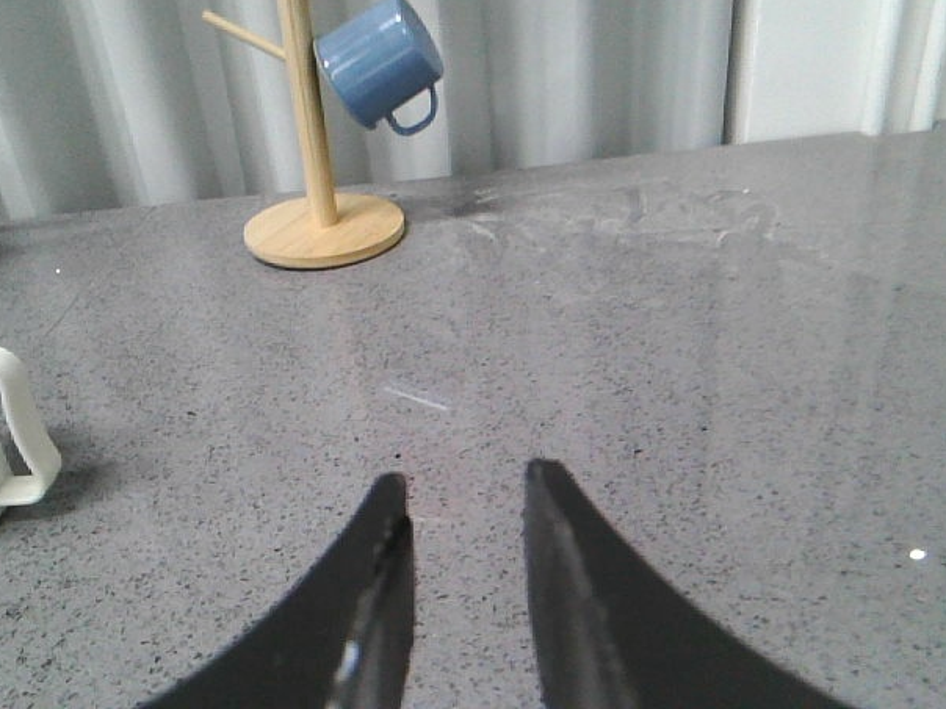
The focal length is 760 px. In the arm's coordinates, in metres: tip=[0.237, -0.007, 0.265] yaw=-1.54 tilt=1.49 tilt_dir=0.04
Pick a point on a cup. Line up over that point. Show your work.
Cup: at (379, 60)
Where the gripper would land: below the picture
Gap right in the picture ≈ -0.050 m
Gap up in the picture ≈ 0.440 m
Picture right, in the arm's axes = (cos(yaw), sin(yaw)) = (cos(-1.54), sin(-1.54)) = (0.031, -1.000)
Picture up, in the arm's axes = (-sin(yaw), cos(yaw)) = (1.000, 0.031)
Move = gap right × picture right + gap up × picture up = -0.050 × (0.031, -1.000) + 0.440 × (1.000, 0.031) = (0.438, 0.064) m
Target = tip + move = (0.237, -0.007) + (0.438, 0.064) = (0.675, 0.057) m
Length of the move = √(0.438² + 0.064²) = 0.443 m
Already lined up (within 0.02 m)? 0.443 ≥ 0.02, so no
